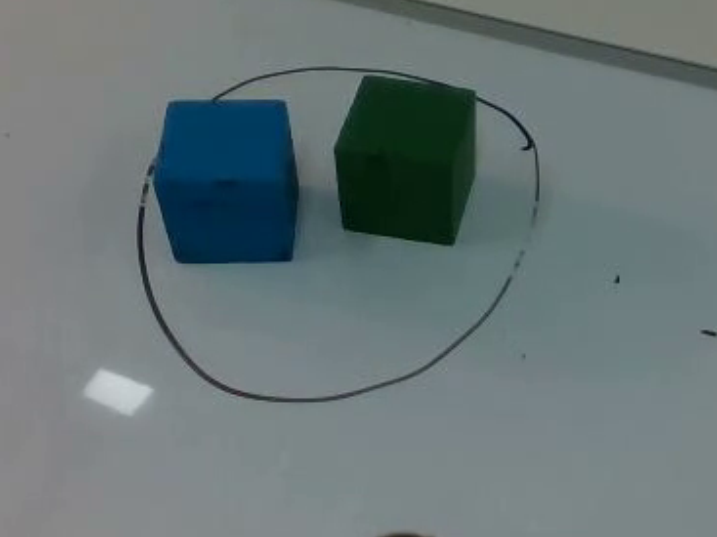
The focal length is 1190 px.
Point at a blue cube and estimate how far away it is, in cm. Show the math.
Pixel: (229, 182)
Opposite edges: (225, 102), (225, 262)
Size in the image = 262 - 102 = 160 px
Actual size ~ 6.6 cm
Depth = focal length * actual size / size in the image = 1190 * 6.6 / 160 = 49.1 cm
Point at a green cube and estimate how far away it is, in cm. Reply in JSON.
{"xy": [407, 159], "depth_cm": 47.3}
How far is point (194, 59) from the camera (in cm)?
60.0
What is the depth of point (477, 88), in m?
0.581
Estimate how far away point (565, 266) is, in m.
0.502
